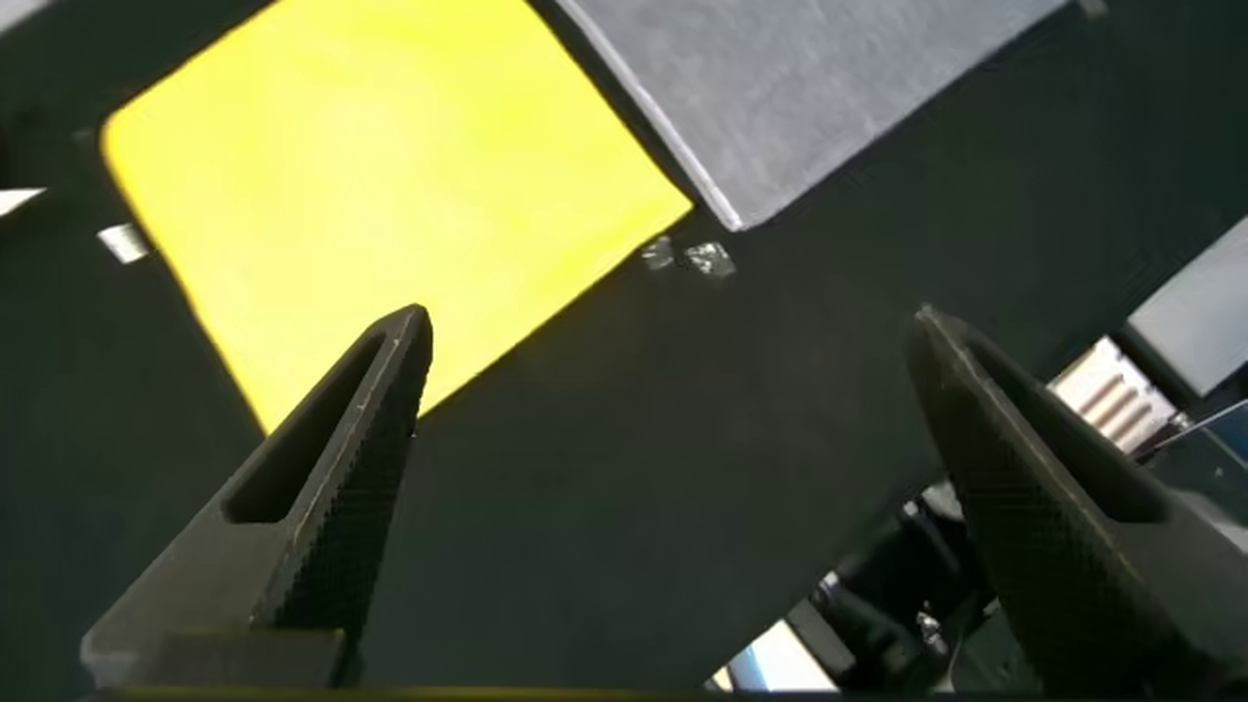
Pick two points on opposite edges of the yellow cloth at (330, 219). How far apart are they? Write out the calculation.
Actual span ≈ 28.1 cm
Edges: (198, 313), (565, 55)
Apparent span = sqrt((565 - 198)^2 + (313 - 55)^2) = 449 px
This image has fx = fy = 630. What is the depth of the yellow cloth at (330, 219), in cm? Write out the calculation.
Distance from the camera = focal length * actual span / apparent span = 630 * 28.1 / 449 = 39.4 cm
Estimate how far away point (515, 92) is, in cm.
40.3
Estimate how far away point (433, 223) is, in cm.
39.1
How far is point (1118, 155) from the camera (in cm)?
40.8
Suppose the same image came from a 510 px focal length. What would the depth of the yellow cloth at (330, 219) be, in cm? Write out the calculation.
Distance from the camera = focal length * actual span / apparent span = 510 * 28.1 / 449 = 31.9 cm
